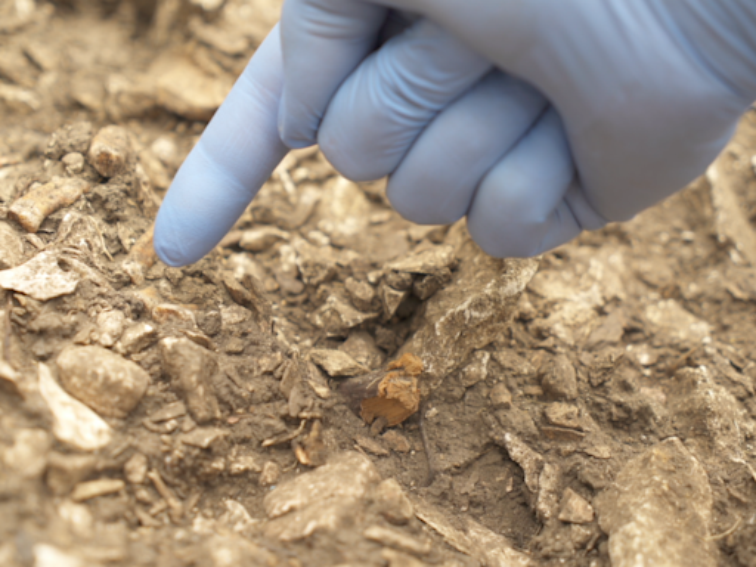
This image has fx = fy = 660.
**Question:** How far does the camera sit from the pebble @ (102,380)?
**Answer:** 15.0 cm

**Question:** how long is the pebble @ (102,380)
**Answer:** 2.1 cm

